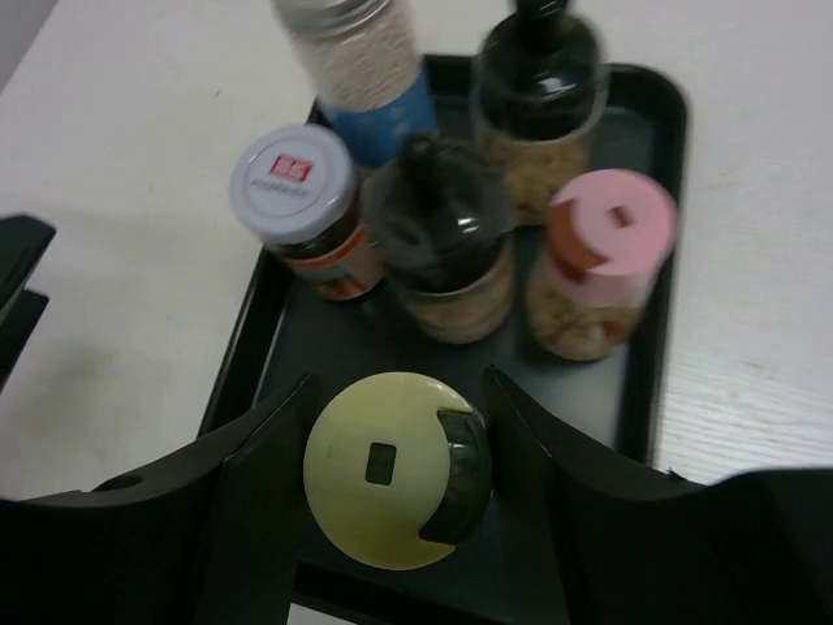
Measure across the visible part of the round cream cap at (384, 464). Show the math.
Real span ≈ 4.2 cm
Edge pixels: (370, 563), (397, 373)
Span in the image = √((397 − 370)² + (563 − 373)²) = 192 px
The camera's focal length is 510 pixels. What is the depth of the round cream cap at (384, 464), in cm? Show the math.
Depth = focal length × real span / span in the image = 510 × 4.2 / 192 = 11.2 cm
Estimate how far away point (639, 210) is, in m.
0.197
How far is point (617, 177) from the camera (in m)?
0.203
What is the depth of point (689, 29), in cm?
34.4
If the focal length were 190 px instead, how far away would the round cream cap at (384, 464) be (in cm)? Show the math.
Depth = focal length × real span / span in the image = 190 × 4.2 / 192 = 4.2 cm
